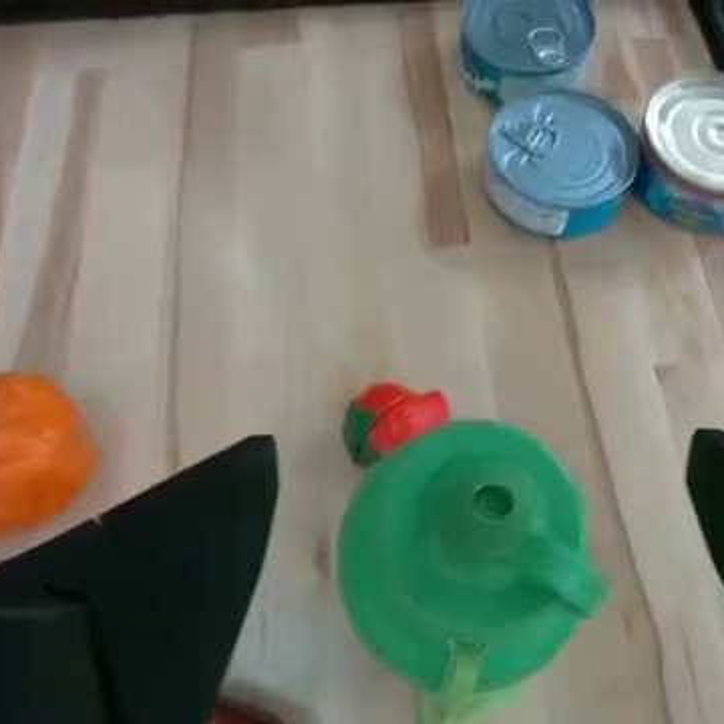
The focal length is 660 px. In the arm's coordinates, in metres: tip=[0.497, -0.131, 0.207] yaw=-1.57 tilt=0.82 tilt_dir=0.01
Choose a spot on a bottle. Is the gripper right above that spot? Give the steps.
Bottle: at (467, 531)
Spot straight below the gripper: (492, 501)
Gap right in the picture ≈ -0.005 m
Gap up in the picture ≈ -0.005 m
Picture right, in the arm's axes = (cos(yaw), sin(yaw)) = (cos(-1.57), sin(-1.57)) = (0.001, -1.000)
Picture up, in the arm's axes = (-sin(yaw), cos(yaw)) = (1.000, 0.001)
Move = gap right × picture right + gap up × picture up = -0.005 × (0.001, -1.000) + (-0.005) × (1.000, 0.001) = (-0.005, 0.005) m
Goal = tip + move = (0.497, -0.131) + (-0.005, 0.005) = (0.492, -0.126) m
Length of the move = √((-0.005)² + 0.005²) = 0.007 m
Lined up (within 0.02 m)? 0.007 < 0.02, so yes
